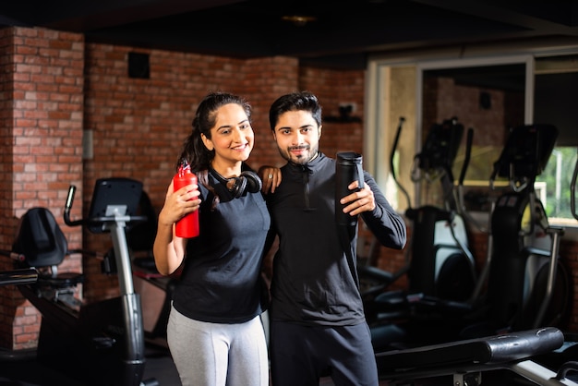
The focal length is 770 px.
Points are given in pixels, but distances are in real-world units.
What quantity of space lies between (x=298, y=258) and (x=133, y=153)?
459cm

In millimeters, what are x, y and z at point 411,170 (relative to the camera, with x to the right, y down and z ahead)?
(1210, -224, 7637)

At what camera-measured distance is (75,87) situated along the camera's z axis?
591cm

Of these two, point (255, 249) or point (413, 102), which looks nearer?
point (255, 249)

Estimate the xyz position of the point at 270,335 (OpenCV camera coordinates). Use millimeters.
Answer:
(-60, 477, 2580)

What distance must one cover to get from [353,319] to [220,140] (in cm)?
73

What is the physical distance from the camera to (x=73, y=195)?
4.97m

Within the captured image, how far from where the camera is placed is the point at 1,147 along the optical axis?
5754mm

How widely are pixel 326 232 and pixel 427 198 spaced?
17.4ft

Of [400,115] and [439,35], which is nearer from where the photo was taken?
[439,35]

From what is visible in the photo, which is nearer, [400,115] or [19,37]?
[19,37]

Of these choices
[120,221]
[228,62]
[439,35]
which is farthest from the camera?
[228,62]

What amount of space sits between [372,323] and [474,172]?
6.69ft

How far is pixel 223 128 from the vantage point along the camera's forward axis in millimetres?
2545

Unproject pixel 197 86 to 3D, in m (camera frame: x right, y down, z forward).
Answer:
(-0.87, -1.01, 7.29)

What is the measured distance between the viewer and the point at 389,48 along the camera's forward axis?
6781 mm

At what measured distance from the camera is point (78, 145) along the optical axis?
5.96m

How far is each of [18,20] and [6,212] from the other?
1.41 m

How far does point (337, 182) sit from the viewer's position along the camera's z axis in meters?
2.38

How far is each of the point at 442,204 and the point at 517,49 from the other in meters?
1.65

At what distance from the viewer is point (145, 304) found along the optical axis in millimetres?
5867

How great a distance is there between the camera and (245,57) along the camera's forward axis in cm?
746

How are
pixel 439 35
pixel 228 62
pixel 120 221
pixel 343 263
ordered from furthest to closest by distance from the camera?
pixel 228 62 → pixel 439 35 → pixel 120 221 → pixel 343 263
